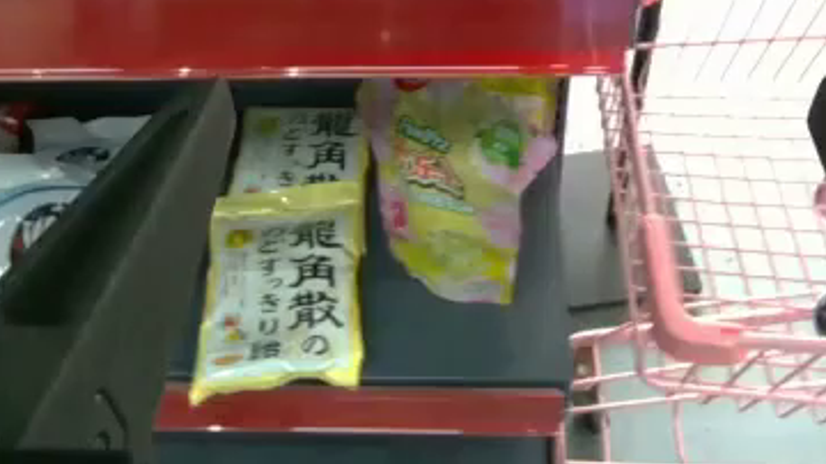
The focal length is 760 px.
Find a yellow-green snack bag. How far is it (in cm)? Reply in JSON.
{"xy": [287, 235], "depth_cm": 61.0}
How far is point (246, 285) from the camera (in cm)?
58.2
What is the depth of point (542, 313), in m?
0.586
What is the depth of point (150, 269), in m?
0.089
